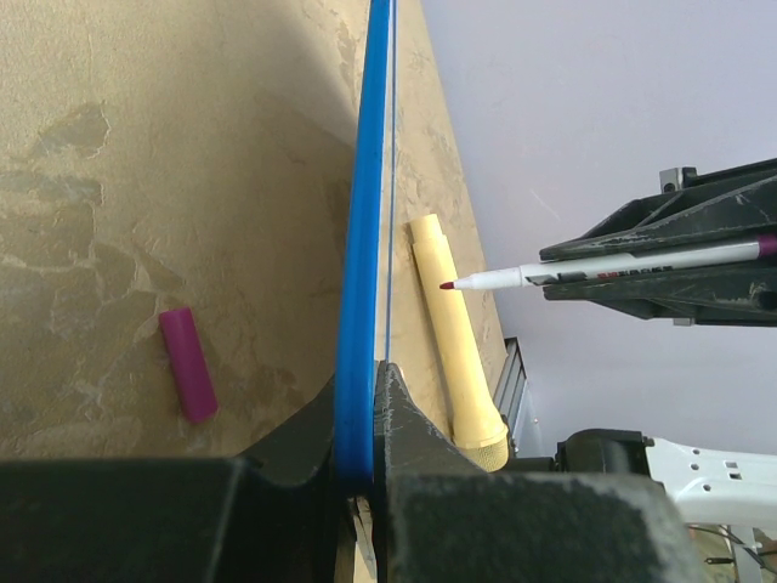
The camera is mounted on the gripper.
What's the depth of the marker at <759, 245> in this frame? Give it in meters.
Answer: 0.181 m
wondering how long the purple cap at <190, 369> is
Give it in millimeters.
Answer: 42 mm
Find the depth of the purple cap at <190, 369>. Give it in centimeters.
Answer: 17.3 cm
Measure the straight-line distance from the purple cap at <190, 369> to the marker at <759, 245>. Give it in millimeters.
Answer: 222 mm
